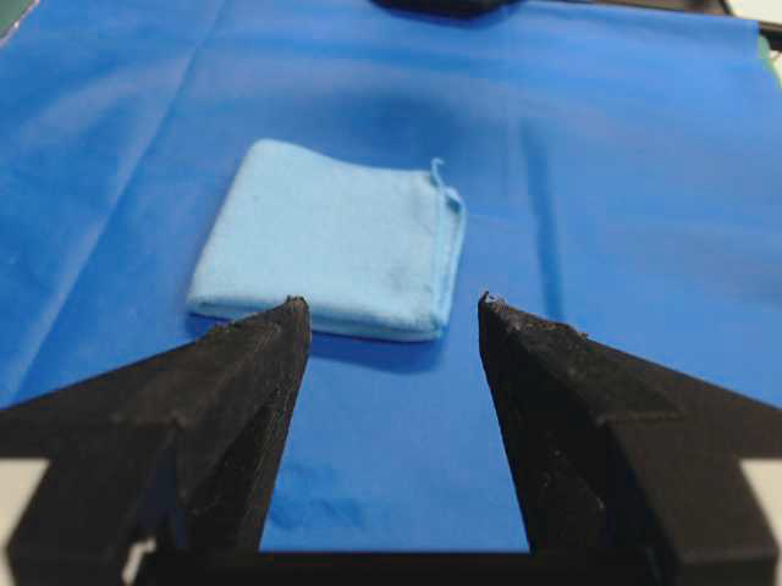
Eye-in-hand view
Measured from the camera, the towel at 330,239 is 48 cm away.
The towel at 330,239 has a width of 16 cm.
